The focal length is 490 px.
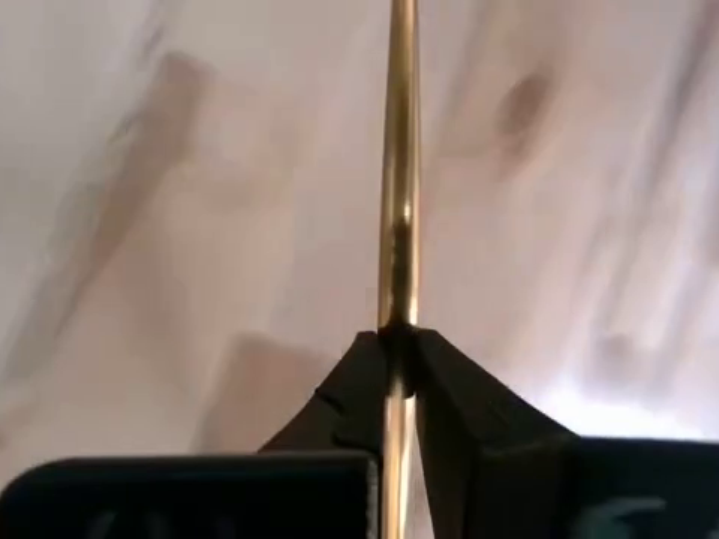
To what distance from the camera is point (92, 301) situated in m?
0.120

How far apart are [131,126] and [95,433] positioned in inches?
3.10

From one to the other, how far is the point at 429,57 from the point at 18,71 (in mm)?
111

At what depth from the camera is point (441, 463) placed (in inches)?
2.82

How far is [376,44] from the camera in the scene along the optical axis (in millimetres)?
144

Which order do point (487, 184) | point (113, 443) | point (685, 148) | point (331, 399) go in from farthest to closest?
point (685, 148) > point (487, 184) > point (113, 443) > point (331, 399)

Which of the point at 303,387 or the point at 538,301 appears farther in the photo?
the point at 538,301

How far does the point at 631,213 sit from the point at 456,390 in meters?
0.158

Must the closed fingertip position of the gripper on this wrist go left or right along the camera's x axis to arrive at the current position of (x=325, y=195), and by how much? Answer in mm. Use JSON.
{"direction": "left", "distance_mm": 19}

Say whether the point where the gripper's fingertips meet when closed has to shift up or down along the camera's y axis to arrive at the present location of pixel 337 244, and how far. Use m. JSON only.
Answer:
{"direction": "up", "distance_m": 0.026}

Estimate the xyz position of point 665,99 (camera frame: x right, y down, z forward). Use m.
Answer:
(0.124, -0.069, 0.197)

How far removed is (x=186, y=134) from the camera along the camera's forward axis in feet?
0.410

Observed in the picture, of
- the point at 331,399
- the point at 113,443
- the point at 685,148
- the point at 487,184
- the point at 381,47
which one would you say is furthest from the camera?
the point at 685,148

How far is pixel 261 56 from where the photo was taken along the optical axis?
13.1 cm

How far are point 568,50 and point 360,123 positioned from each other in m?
0.088

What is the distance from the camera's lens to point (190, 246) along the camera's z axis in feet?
0.420

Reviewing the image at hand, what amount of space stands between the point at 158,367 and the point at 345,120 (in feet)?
0.285

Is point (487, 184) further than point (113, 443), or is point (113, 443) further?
point (487, 184)

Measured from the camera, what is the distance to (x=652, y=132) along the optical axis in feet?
0.641

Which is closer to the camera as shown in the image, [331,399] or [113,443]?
[331,399]

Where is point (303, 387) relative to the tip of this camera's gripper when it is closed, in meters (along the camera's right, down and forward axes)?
(-0.026, 0.016, 0.035)

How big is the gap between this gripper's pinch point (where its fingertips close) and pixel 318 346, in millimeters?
42

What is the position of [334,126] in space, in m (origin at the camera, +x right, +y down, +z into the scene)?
(-0.007, -0.042, 0.141)

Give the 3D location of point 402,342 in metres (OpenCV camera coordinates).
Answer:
(0.008, 0.014, 0.097)

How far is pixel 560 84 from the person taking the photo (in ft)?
0.571

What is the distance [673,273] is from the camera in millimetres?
208
